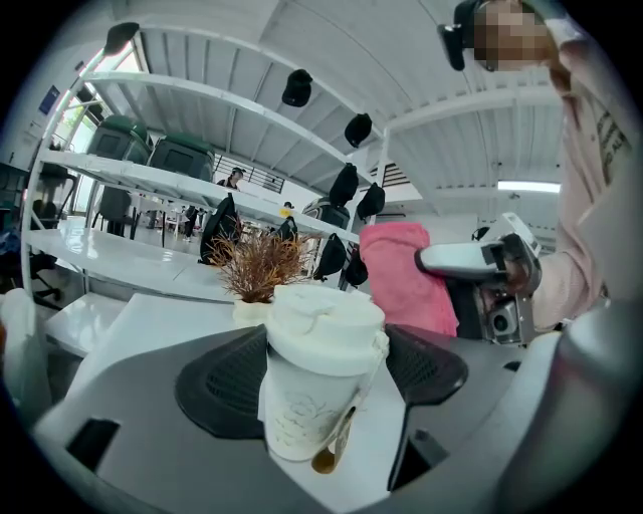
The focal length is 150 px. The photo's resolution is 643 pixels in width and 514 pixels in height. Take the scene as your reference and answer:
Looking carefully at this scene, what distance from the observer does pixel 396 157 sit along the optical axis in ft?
6.74

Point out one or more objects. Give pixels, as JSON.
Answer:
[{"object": "cup", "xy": [306, 403]}]

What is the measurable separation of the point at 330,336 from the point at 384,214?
543.8 cm

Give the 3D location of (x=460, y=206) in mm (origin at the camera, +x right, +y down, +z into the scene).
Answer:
(3187, -1151, 2746)

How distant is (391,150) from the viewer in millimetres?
1947

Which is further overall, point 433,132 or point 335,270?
point 433,132

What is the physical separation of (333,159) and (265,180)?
17.426 feet

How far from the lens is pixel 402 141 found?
6.194 feet

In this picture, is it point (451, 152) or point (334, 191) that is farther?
point (451, 152)

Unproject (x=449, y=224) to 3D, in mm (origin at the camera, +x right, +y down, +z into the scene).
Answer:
(3241, -805, 3230)

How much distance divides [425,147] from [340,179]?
7.426 ft

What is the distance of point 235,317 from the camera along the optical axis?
302 millimetres

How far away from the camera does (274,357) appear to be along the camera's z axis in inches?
2.93

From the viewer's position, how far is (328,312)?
0.08 metres

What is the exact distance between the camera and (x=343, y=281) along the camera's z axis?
1142 millimetres

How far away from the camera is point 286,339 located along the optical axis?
0.07 meters

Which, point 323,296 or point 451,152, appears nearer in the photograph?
point 323,296

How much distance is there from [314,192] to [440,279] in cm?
138.5
